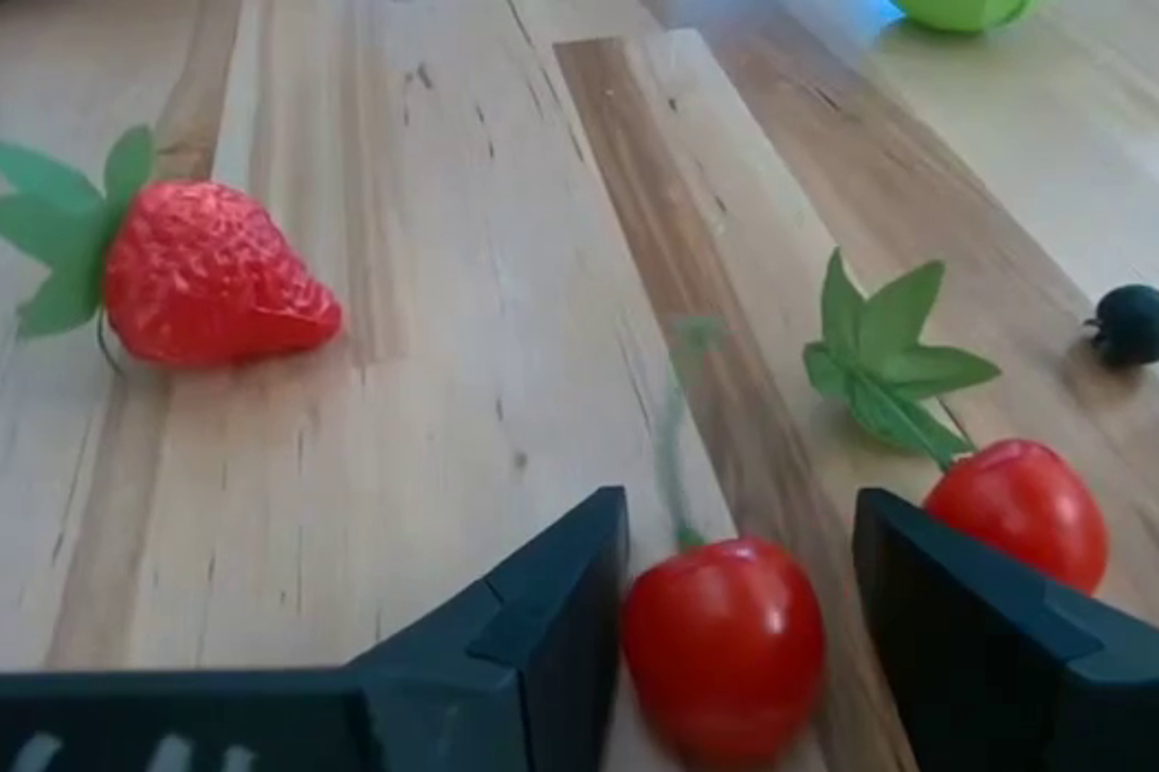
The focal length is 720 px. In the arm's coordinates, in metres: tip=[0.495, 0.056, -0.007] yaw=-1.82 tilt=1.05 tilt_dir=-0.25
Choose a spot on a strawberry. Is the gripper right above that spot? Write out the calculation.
Strawberry: at (168, 251)
Spot straight below the gripper: (745, 521)
Offset right in the image ≈ -0.091 m
Offset up in the image ≈ 0.035 m
Image right, in the arm's axes = (cos(yaw), sin(yaw)) = (cos(-1.82), sin(-1.82)) = (-0.247, -0.969)
Image up, in the arm's axes = (-sin(yaw), cos(yaw)) = (0.969, -0.247)
Move = offset right × image right + offset up × image up = -0.091 × (-0.247, -0.969) + 0.035 × (0.969, -0.247) = (0.056, 0.080) m
New position = tip + move = (0.495, 0.056) + (0.056, 0.080) = (0.551, 0.136) m
Length of the move = √(0.056² + 0.080²) = 0.098 m
Lined up (within 0.02 m)? 0.098 ≥ 0.02, so no
